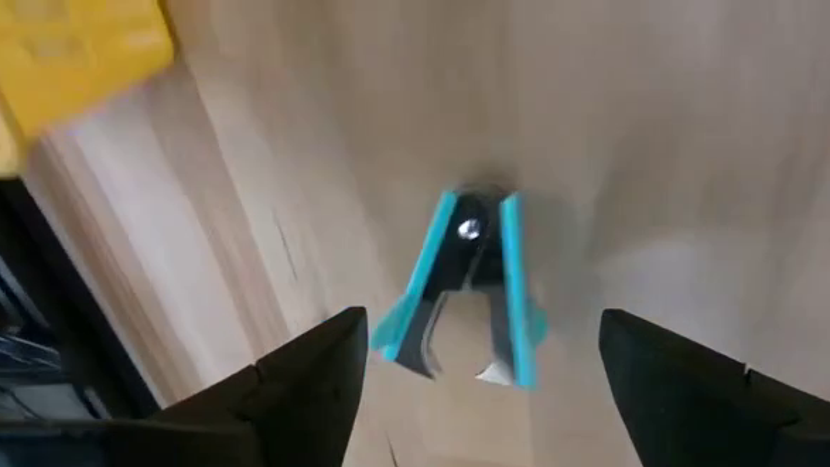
aligned with the yellow bin at 75,65 within 4.9cm?
No
would 3.5cm of forward travel leave the gripper short of the yellow bin at 75,65
No
